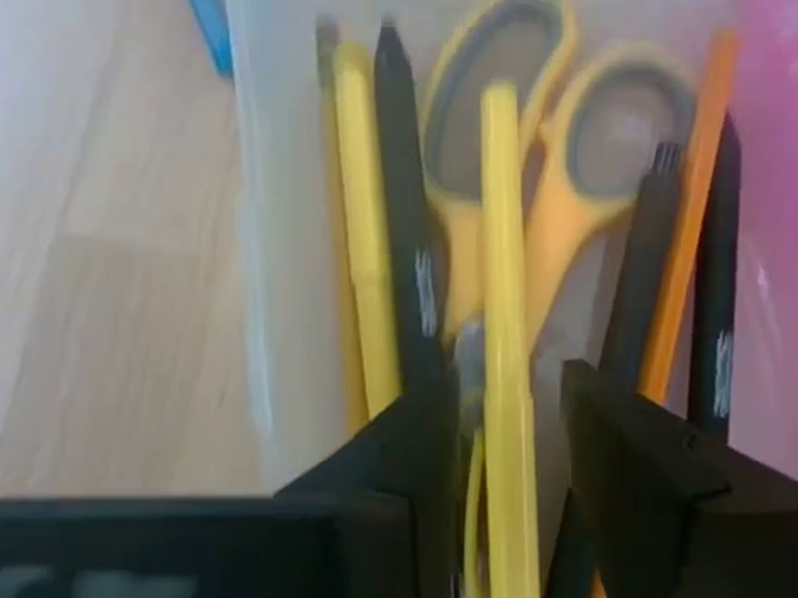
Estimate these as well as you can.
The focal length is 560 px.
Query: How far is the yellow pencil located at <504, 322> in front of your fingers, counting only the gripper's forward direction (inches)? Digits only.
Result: 0.9
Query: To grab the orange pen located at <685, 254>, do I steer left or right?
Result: right
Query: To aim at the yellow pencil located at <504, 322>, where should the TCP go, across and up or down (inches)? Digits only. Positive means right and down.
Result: 0.0, -0.2
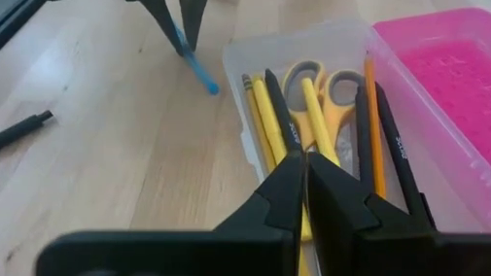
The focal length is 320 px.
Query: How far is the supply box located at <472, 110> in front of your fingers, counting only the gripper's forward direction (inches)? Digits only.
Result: 6.1
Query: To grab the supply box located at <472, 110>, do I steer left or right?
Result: right
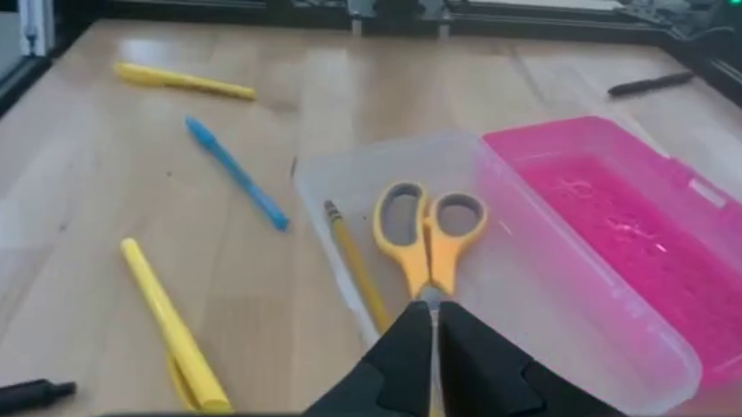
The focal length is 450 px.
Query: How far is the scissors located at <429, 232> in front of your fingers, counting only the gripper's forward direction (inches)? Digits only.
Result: 6.9
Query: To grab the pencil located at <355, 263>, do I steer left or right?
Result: left
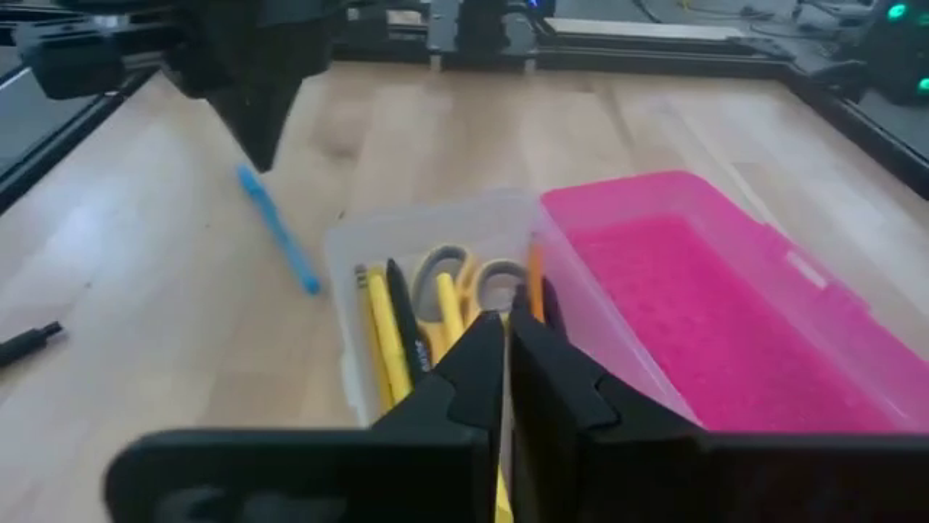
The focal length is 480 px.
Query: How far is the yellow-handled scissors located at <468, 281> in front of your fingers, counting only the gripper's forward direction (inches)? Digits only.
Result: 6.5
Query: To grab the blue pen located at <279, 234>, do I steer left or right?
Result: left
